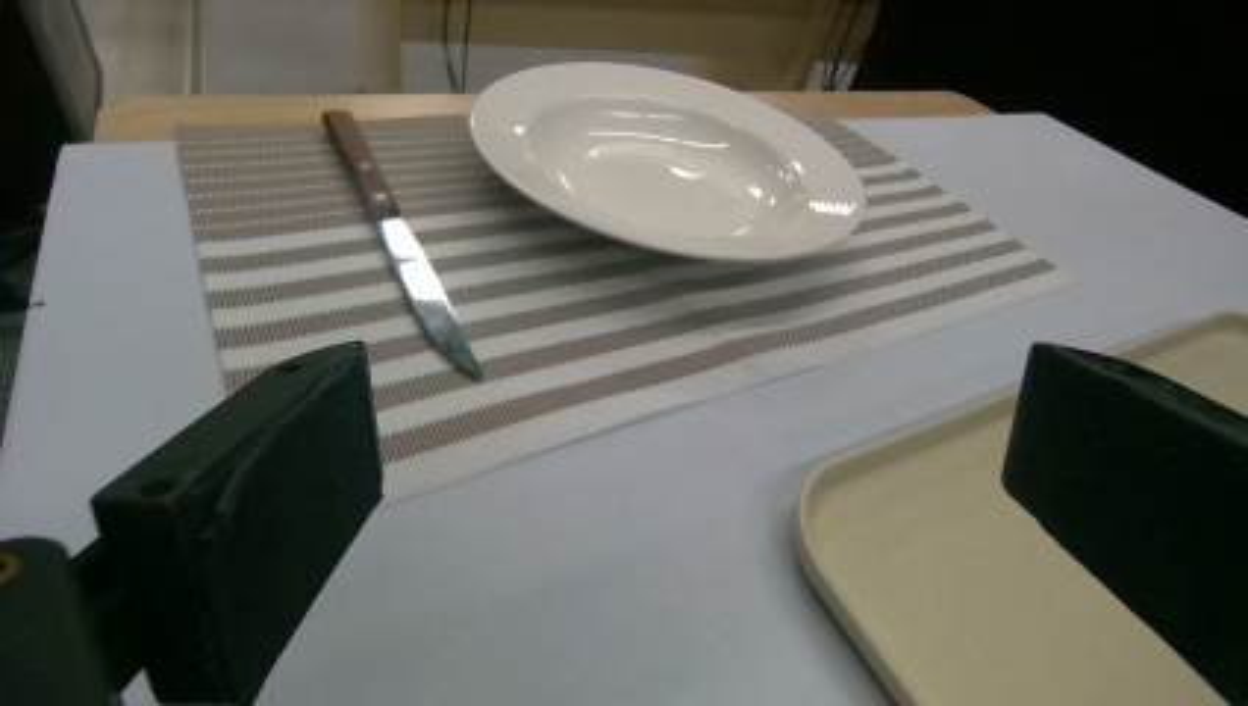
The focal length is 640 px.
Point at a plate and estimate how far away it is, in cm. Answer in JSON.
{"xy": [663, 154], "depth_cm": 38.9}
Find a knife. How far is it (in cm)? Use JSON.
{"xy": [401, 242], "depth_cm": 28.4}
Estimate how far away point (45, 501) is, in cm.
17.7
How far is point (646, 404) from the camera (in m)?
0.247
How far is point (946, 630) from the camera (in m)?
0.198
